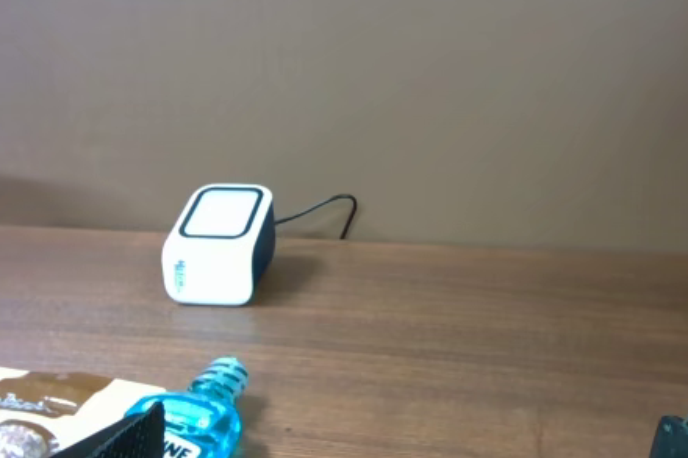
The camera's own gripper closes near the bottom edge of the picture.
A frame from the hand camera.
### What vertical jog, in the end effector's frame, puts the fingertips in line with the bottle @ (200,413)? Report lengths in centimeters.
It's 14 centimeters down in the gripper's frame.

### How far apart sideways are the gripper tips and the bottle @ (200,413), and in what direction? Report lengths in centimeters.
13 centimeters left, more or less.

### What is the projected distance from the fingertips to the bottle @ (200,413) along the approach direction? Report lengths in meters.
0.17 meters.

